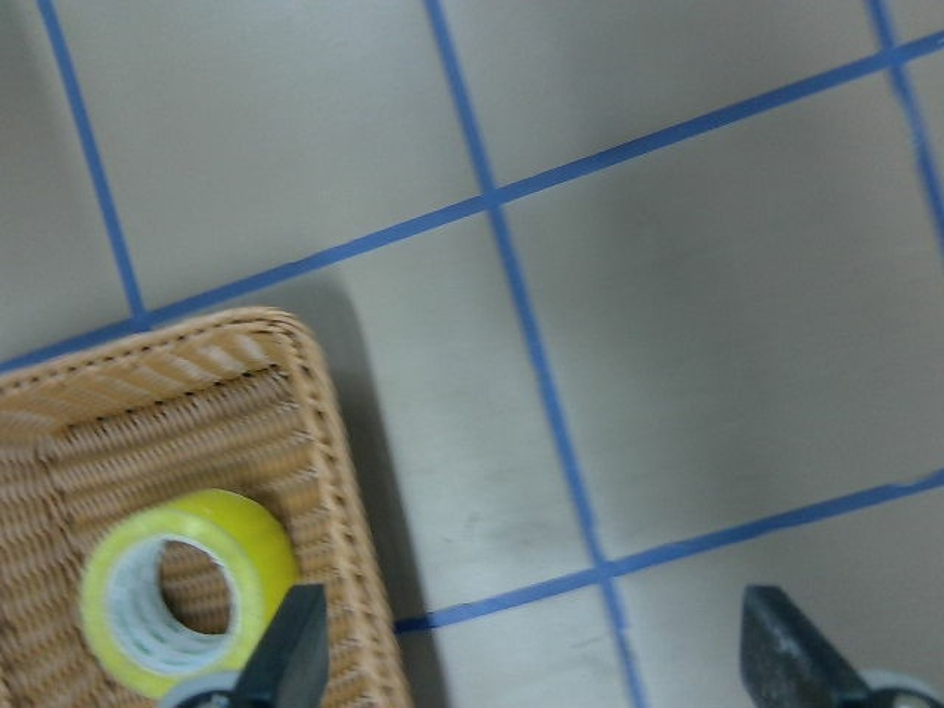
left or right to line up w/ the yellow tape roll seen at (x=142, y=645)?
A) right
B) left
B

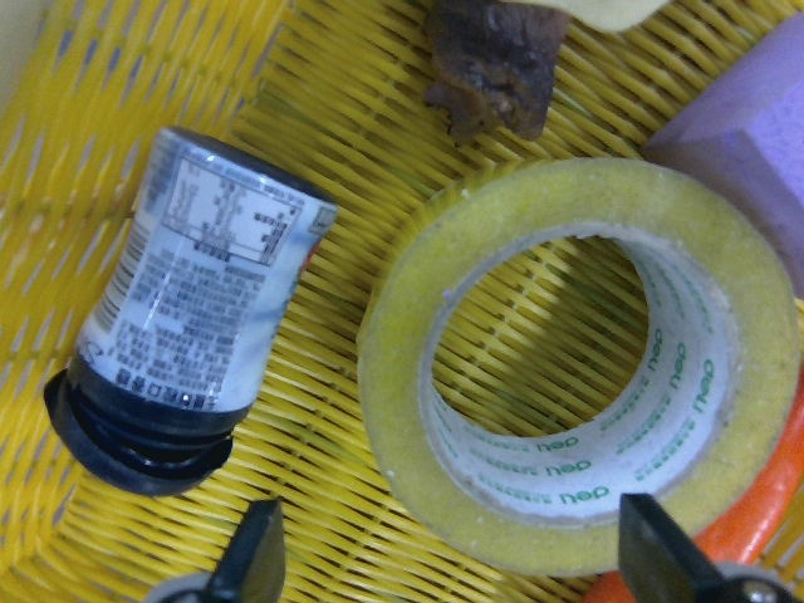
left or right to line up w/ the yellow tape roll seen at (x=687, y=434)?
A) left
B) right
B

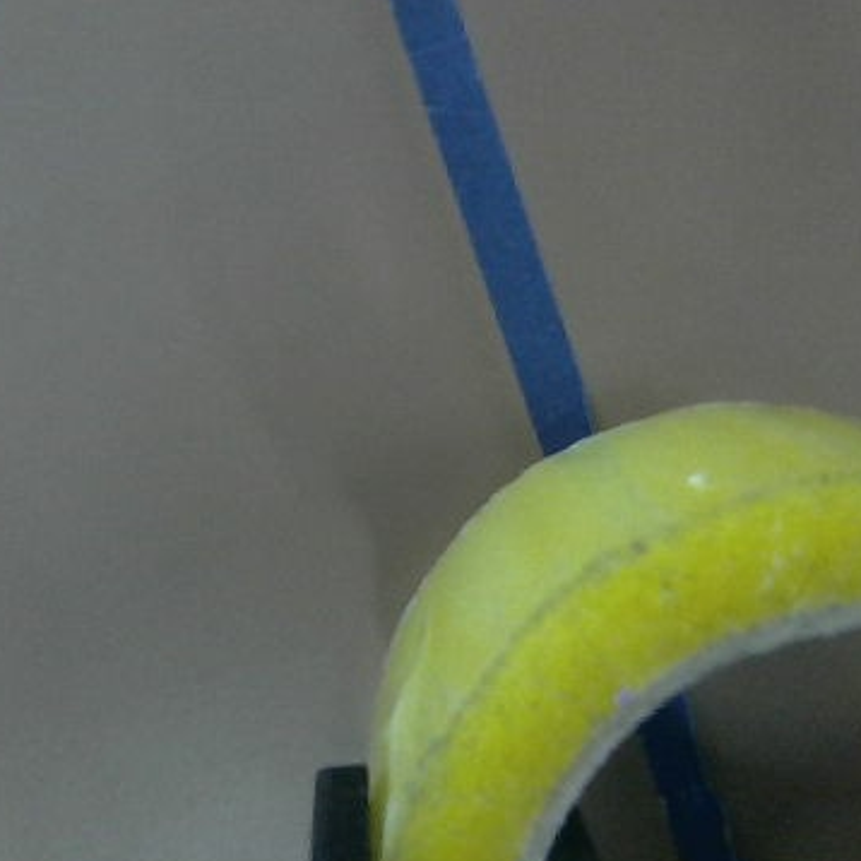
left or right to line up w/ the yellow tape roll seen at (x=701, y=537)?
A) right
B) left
A

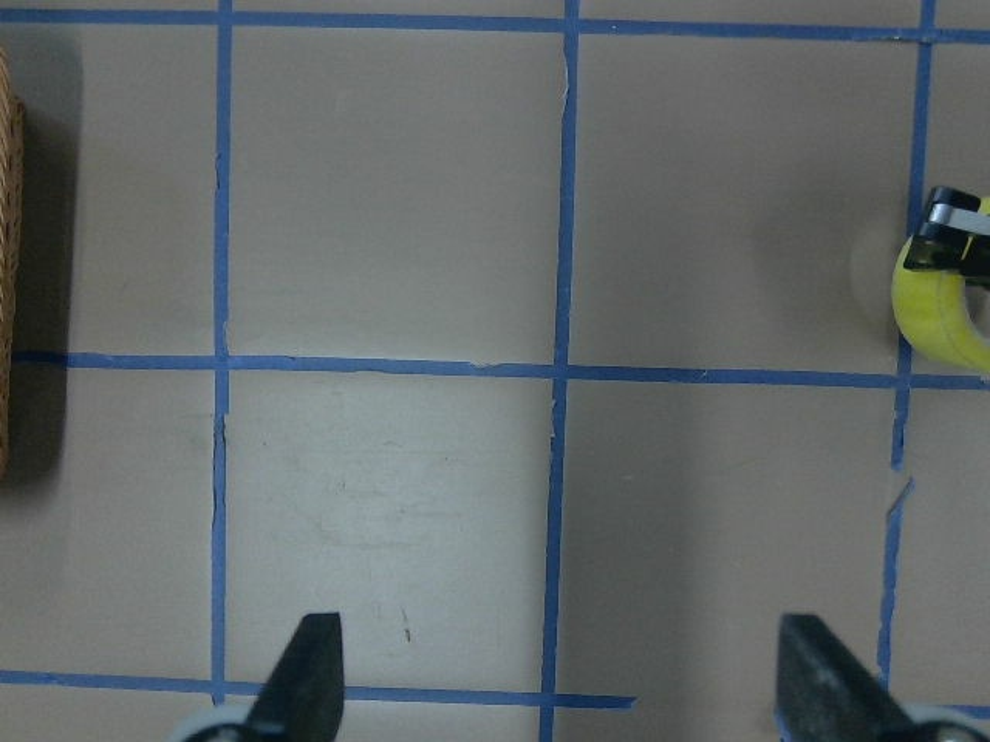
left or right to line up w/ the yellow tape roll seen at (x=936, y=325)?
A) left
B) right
B

